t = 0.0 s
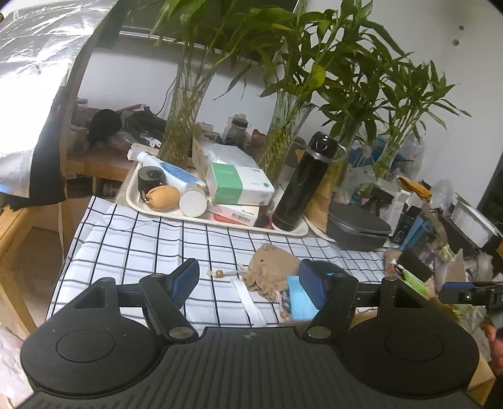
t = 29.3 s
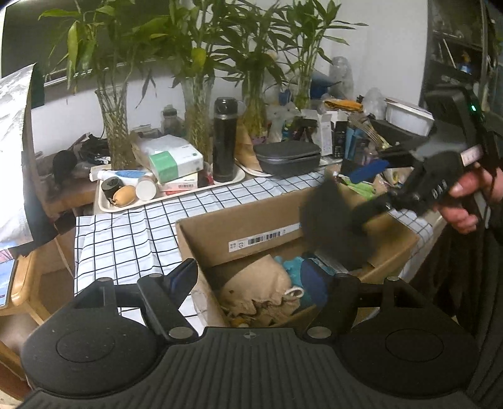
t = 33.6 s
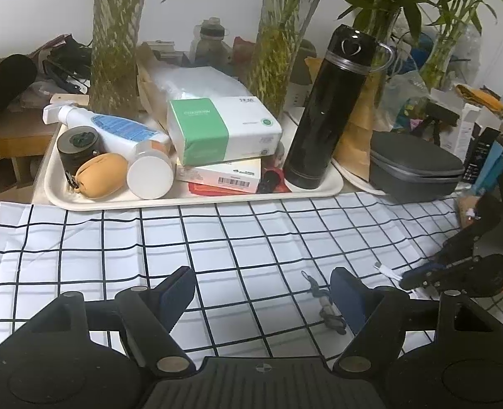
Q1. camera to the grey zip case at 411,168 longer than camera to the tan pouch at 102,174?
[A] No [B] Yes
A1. B

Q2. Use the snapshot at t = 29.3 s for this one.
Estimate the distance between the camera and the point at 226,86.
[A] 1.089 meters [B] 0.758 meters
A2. A

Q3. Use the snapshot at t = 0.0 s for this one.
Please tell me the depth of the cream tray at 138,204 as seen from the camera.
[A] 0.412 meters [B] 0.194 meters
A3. A

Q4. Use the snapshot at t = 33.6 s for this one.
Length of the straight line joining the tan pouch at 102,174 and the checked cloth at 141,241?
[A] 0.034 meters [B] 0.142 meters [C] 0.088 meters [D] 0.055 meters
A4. C

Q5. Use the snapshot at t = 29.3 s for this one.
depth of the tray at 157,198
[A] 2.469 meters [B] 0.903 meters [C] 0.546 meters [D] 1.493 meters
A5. C

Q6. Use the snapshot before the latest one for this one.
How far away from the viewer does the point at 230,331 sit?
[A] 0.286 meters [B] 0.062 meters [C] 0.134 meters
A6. B

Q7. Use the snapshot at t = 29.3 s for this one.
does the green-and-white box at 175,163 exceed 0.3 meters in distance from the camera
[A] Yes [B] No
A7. A

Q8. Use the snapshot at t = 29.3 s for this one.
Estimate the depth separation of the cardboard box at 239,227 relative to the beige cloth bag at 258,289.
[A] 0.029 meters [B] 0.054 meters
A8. B

